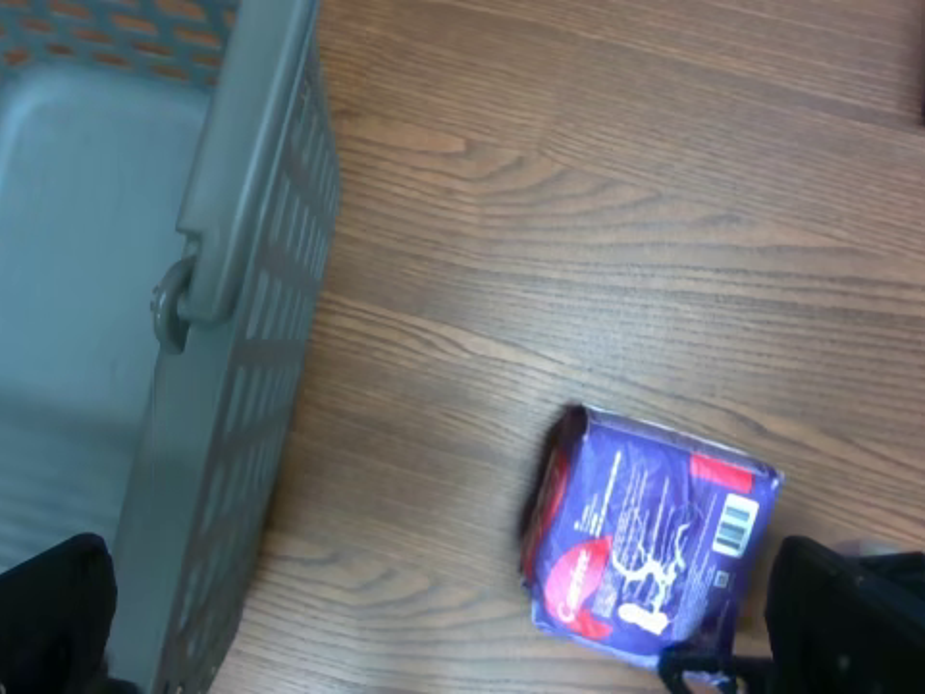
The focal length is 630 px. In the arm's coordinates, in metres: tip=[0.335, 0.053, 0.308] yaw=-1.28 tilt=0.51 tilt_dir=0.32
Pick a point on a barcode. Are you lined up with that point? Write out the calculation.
Barcode: at (739, 517)
Where the gripper would land: (434, 425)
Offset right in the image ≈ 0.170 m
Offset up in the image ≈ -0.045 m
Image right, in the arm's axes = (cos(yaw), sin(yaw)) = (cos(-1.28), sin(-1.28)) = (0.287, -0.958)
Image up, in the arm's axes = (-sin(yaw), cos(yaw)) = (0.958, 0.287)
Move = offset right × image right + offset up × image up = 0.170 × (0.287, -0.958) + (-0.045) × (0.958, 0.287) = (0.006, -0.176) m
Goal = tip + move = (0.335, 0.053) + (0.006, -0.176) = (0.341, -0.123) m
Length of the move = √(0.006² + (-0.176)²) = 0.176 m
Lined up (within 0.02 m)? 0.176 ≥ 0.02, so no
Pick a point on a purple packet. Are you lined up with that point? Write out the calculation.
Purple packet: at (656, 500)
Where the gripper would land: (434, 425)
Offset right in the image ≈ 0.124 m
Offset up in the image ≈ -0.036 m
Image right, in the arm's axes = (cos(yaw), sin(yaw)) = (cos(-1.28), sin(-1.28)) = (0.287, -0.958)
Image up, in the arm's axes = (-sin(yaw), cos(yaw)) = (0.958, 0.287)
Move = offset right × image right + offset up × image up = 0.124 × (0.287, -0.958) + (-0.036) × (0.958, 0.287) = (0.001, -0.129) m
Goal = tip + move = (0.335, 0.053) + (0.001, -0.129) = (0.336, -0.076) m
Length of the move = √(0.001² + (-0.129)²) = 0.129 m
Lined up (within 0.02 m)? 0.129 ≥ 0.02, so no
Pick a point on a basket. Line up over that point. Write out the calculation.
Basket: at (49, 132)
Where the gripper would land: (434, 425)
Offset right in the image ≈ -0.262 m
Offset up in the image ≈ 0.193 m
Image right, in the arm's axes = (cos(yaw), sin(yaw)) = (cos(-1.28), sin(-1.28)) = (0.287, -0.958)
Image up, in the arm's axes = (-sin(yaw), cos(yaw)) = (0.958, 0.287)
Move = offset right × image right + offset up × image up = -0.262 × (0.287, -0.958) + 0.193 × (0.958, 0.287) = (0.110, 0.306) m
Goal = tip + move = (0.335, 0.053) + (0.110, 0.306) = (0.445, 0.359) m
Length of the move = √(0.110² + 0.306²) = 0.325 m
Lined up to begin with (within 0.02 m)? 0.325 ≥ 0.02, so no
